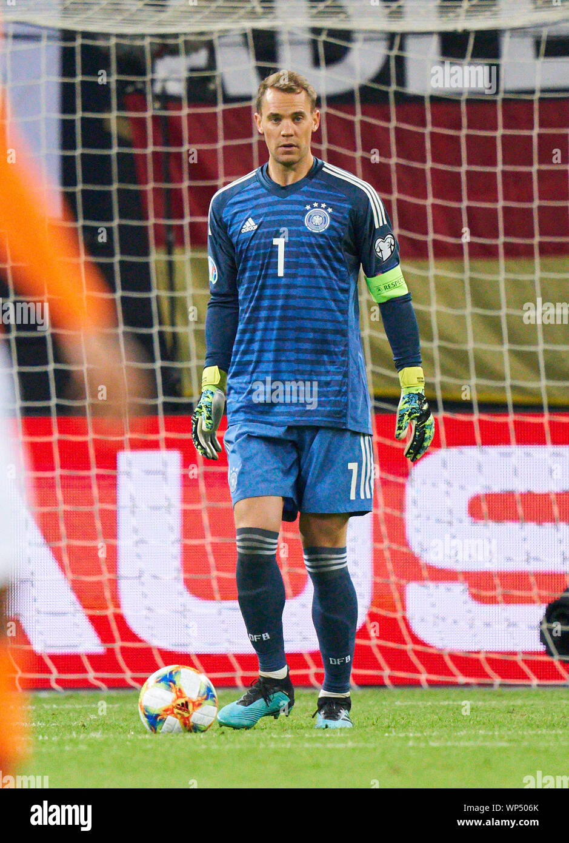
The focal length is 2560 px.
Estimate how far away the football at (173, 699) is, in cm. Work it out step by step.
Endpoints: (138, 700), (217, 700)
True size ≈ 23.1 cm
Size in the image = 217 - 138 = 79 px
Depth = focal length · true size / size in the image = 2560 · 23.1 / 79 = 748.6 cm
